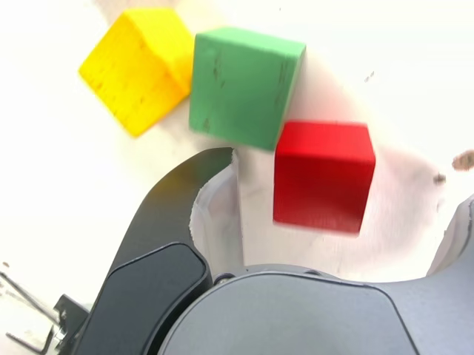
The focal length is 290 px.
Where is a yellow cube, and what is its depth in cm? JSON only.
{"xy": [137, 67], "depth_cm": 12.0}
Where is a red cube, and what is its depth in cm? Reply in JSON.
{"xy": [322, 174], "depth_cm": 12.1}
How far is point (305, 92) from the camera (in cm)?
14.5
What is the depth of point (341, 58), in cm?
13.3
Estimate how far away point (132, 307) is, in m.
0.062
